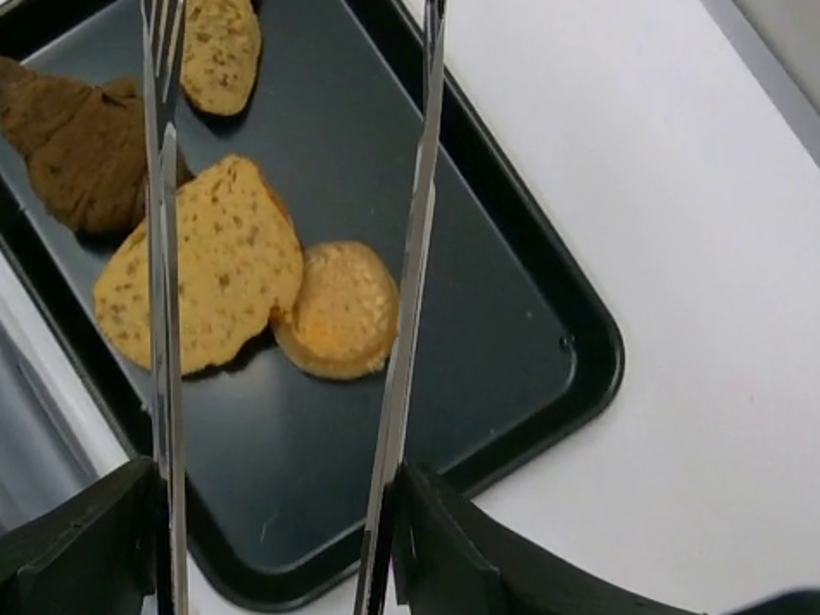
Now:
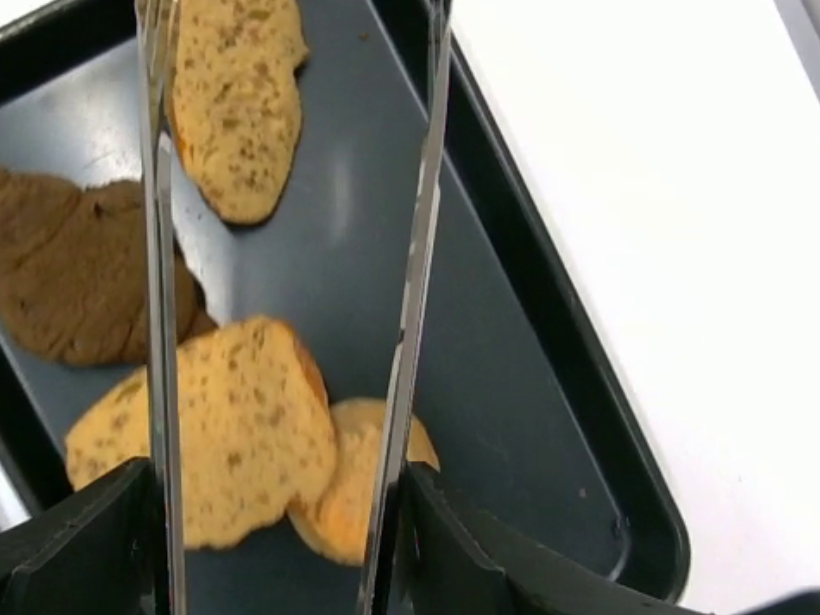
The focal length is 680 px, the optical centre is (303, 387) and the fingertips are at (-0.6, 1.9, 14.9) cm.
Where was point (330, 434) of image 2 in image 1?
[295, 244]
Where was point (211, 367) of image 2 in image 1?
[198, 205]
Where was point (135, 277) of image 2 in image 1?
[136, 149]
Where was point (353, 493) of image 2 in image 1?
[323, 305]
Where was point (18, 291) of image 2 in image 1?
[48, 159]
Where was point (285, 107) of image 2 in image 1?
[246, 27]
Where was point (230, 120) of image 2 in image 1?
[202, 34]
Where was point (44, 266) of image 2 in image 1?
[67, 139]
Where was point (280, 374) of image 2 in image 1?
[251, 198]
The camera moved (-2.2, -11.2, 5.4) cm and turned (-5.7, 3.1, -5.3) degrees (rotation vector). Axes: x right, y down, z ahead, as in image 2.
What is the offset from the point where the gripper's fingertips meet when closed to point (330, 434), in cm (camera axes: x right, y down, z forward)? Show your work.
Match in image 1: (295, 244)
Lens distortion: small
Without the rotation = (295, 244) rotated by (5.7, -3.1, 5.3) degrees = (274, 170)
Shift in y = 170 − 434 = -264 px
Pixels from centre = 170 − 387 = -217 px
Depth = (focal length × move down − pixels from centre × move ahead) / shift = (680 × (-11.2) − (-217) × 5.4) / (-264) = (-7616 − (-1171.8)) / (-264) = -6444.2 / (-264) = 24.4 cm
Right of the camera = (x − centre x) × depth / focal length = (330 − 303) × 24.4 / 680 = 1.0 cm
Down from the camera = (y − centre y) × depth / focal length = (434 − 387) × 24.4 / 680 = 1.7 cm
Offset = (right, down, depth) − fingertips = (1.0, 1.7, 24.4) − (-0.6, 1.9, 14.9) = (1.6, -0.2, 9.5) cm
Between the fingers? no
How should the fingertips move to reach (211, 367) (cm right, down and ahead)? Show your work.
Match in image 1: (198, 205)
Lens distortion: small
Without the rotation = (198, 205) rotated by (5.7, -3.1, 5.3) degrees = (177, 117)
Shift in y = 117 − 367 = -250 px
Pixels from centre = 117 − 387 = -270 px
Depth = (focal length × move down − pixels from centre × move ahead) / shift = (680 × (-11.2) − (-270) × 5.4) / (-250) = (-7616 − (-1458)) / (-250) = -6158 / (-250) = 24.6 cm
Right of the camera = (x − centre x) × depth / focal length = (211 − 303) × 24.6 / 680 = -3.3 cm
Down from the camera = (y − centre y) × depth / focal length = (367 − 387) × 24.6 / 680 = -0.7 cm
Offset = (right, down, depth) − fingertips = (-3.3, -0.7, 24.6) − (-0.6, 1.9, 14.9) = (-2.7, -2.6, 9.7) cm
Between the fingers? no
